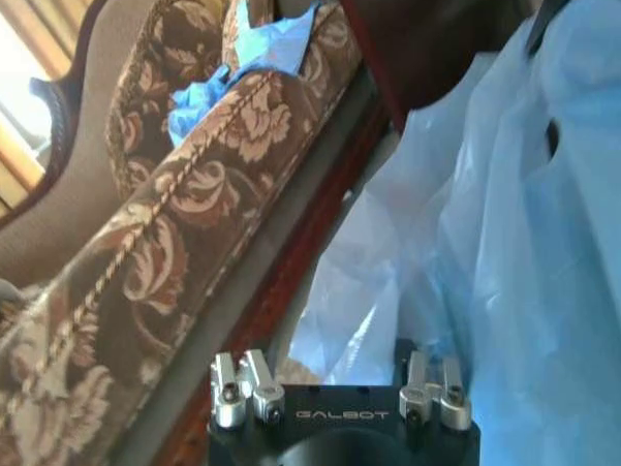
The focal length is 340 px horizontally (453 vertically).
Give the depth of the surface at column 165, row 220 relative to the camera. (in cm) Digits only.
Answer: 66.8
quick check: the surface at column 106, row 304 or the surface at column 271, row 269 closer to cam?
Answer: surface at column 106, row 304
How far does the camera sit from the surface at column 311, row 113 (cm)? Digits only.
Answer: 92.6
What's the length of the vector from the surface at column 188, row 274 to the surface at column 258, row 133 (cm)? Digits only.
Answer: 30.9
